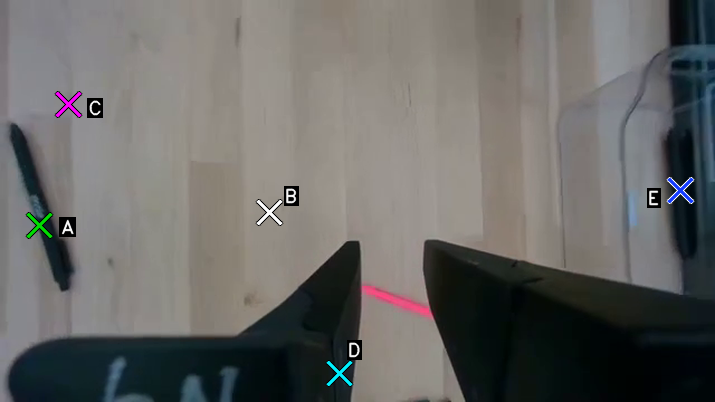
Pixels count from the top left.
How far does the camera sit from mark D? The distance between the camera and mark D comes out to 70 mm.
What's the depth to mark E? Relative to the camera, mark E sits at a depth of 406 mm.
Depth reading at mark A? From the lens, mark A is about 298 mm away.
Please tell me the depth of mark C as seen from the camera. The camera is separated from mark C by 311 mm.
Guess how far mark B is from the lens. From where the picture was taken, mark B is about 337 mm away.
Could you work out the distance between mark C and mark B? Mark C and mark B sit about 195 mm from each other.
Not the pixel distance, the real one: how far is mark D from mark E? From mark D to mark E it is 504 mm.
